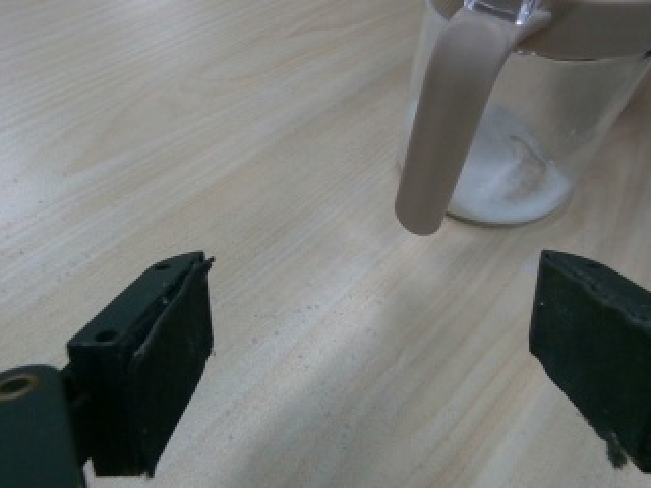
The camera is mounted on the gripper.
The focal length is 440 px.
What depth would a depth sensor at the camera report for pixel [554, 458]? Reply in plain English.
The distance from the camera to pixel [554, 458] is 13.1 centimetres.
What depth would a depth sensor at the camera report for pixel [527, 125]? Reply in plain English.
The distance from the camera to pixel [527, 125] is 14.9 centimetres.
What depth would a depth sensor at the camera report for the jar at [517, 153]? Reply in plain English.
The distance from the camera to the jar at [517, 153] is 15.9 centimetres.
